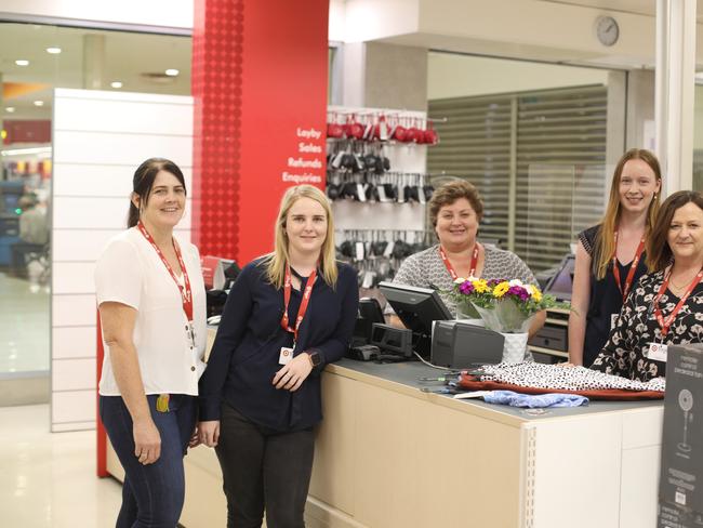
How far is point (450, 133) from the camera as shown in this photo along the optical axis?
11.1 metres

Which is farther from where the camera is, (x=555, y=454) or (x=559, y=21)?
(x=559, y=21)

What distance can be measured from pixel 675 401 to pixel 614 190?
1.38 metres

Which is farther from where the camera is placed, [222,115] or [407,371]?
[222,115]

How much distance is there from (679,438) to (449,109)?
7896 millimetres

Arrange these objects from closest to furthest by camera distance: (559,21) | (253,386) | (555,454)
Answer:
(555,454) < (253,386) < (559,21)

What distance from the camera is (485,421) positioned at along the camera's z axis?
2.99 metres

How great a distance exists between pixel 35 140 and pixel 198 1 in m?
1.75

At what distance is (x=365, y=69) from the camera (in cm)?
916

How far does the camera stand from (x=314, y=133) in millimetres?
8227

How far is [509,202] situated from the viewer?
11.1 metres

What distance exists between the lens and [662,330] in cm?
349

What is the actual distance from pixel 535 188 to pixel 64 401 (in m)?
5.36

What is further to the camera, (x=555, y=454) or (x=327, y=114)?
(x=327, y=114)

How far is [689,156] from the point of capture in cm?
500

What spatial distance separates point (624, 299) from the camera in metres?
4.18

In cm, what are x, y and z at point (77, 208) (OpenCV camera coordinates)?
(-201, -41, 725)

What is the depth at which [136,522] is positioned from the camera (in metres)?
3.31

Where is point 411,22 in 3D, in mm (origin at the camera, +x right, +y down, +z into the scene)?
(523, -2107, 8617)

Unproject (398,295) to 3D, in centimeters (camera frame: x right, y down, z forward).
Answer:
(20, 13, 411)

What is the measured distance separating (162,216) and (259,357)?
64cm

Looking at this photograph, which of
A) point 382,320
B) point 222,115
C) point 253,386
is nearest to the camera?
point 253,386

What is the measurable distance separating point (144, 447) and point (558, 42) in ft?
24.5
